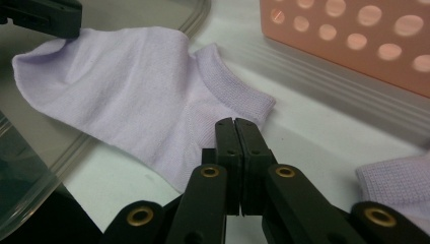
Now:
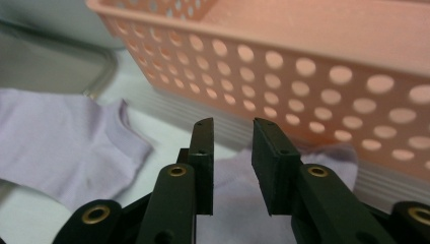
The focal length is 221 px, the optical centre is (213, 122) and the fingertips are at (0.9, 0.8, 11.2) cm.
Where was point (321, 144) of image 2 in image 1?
out of view
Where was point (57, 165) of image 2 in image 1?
[149, 123]
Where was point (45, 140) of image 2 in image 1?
[132, 90]
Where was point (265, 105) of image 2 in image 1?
out of view
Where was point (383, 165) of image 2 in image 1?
out of view
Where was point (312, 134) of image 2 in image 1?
out of view
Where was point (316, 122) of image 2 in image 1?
out of view
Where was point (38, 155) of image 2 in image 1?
[125, 108]
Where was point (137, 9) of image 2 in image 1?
out of view
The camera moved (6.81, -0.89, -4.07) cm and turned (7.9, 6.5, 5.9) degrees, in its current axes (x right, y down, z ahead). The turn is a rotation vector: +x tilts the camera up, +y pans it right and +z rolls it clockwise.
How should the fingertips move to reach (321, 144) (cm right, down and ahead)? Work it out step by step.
In image 1: out of view, so can't triangulate
Depth by eye ~ 14.3 cm
Right of the camera = (x - centre x) * depth / focal length = (321 - 213) * 14.3 / 221 = 7.0 cm
Down from the camera = (y - centre y) * depth / focal length = (144 - 122) * 14.3 / 221 = 1.4 cm
From the fingertips = (right, down, depth) - fingertips = (7.0, 1.4, 14.3) - (0.9, 0.8, 11.2) = (6.1, 0.6, 3.1) cm
Would closing now pinch that exact spot? no
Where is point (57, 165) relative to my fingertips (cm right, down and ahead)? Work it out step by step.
In image 1: (149, 123)
Lens distortion: small
With the camera's turn undone = (149, 123) rotated by (-7.9, -6.5, -5.9) degrees = (122, 163)
Parallax in x = 122 - 57 = 65 px
Pixels from centre = 122 - 213 = -91 px
Depth = (focal length * move right - pixels from centre * move ahead) / parallax = (221 * 6.81 - (-91) * (-4.07)) / 65 = (1505.01 - 370.37) / 65 = 1134.64 / 65 = 17.5 cm
Right of the camera = (x - centre x) * depth / focal length = (57 - 213) * 17.5 / 221 = -12.4 cm
Down from the camera = (y - centre y) * depth / focal length = (165 - 122) * 17.5 / 221 = 3.4 cm
From the fingertips = (right, down, depth) - fingertips = (-12.4, 3.4, 17.5) - (0.9, 0.8, 11.2) = (-13.3, 2.6, 6.3) cm
Would closing now pinch that exact spot? no
